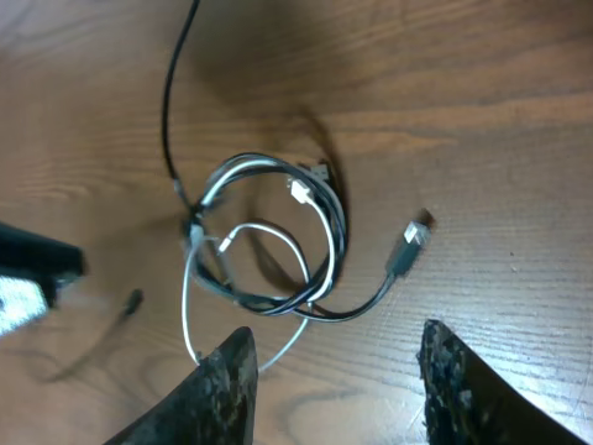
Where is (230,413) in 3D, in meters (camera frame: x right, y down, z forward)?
(-0.013, 0.038, 0.082)

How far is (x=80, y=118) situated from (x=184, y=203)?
9.02 inches

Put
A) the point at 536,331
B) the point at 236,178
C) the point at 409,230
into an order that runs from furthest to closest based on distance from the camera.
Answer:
1. the point at 236,178
2. the point at 409,230
3. the point at 536,331

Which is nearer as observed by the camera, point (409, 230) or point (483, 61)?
point (483, 61)

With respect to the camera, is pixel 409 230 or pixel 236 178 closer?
pixel 409 230

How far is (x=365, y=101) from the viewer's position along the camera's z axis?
285 mm

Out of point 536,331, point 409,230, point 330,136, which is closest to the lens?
point 536,331

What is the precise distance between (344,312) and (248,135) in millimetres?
171

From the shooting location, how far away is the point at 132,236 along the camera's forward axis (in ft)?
1.560

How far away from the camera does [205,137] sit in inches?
15.29

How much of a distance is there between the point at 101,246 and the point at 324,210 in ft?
1.132

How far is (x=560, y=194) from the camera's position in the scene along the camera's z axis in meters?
0.214

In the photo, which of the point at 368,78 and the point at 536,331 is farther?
the point at 368,78

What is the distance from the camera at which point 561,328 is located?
0.717ft

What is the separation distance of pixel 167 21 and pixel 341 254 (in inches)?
11.83

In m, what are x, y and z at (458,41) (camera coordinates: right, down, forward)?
(0.102, -0.114, 0.242)

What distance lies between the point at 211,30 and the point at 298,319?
0.893 ft

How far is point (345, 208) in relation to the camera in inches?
11.85

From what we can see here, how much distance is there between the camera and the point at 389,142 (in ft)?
0.903

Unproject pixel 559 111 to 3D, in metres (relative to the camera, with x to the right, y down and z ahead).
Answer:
(0.147, -0.062, 0.212)

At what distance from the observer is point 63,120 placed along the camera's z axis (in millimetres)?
554

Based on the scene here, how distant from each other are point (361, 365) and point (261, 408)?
0.403ft

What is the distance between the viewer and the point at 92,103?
0.509 meters
